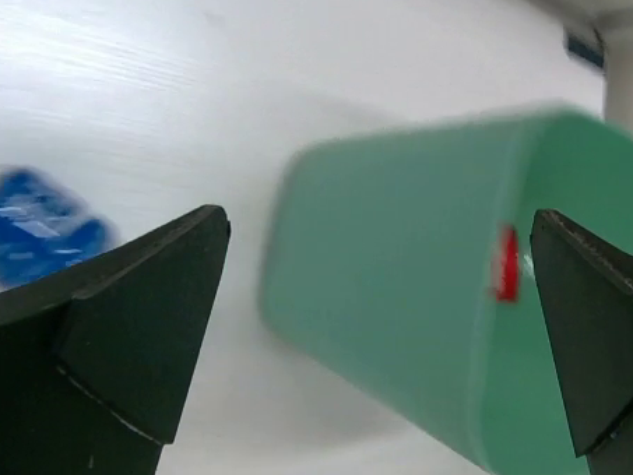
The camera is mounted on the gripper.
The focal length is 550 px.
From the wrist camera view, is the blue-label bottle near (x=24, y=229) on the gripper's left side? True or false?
true
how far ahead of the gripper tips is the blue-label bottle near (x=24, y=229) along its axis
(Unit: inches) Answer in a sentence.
The forward offset of the blue-label bottle near (x=24, y=229) from the gripper's fingertips along the gripper's pointing direction is 3.1 inches.
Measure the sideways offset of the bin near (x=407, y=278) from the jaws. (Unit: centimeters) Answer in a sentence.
Centering the tool tip on the bin near (x=407, y=278) calls for a sideways translation of 1.1 centimeters to the right.
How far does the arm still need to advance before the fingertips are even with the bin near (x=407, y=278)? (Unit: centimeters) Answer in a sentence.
The along-axis distance from the fingertips to the bin near (x=407, y=278) works out to 5.8 centimeters.
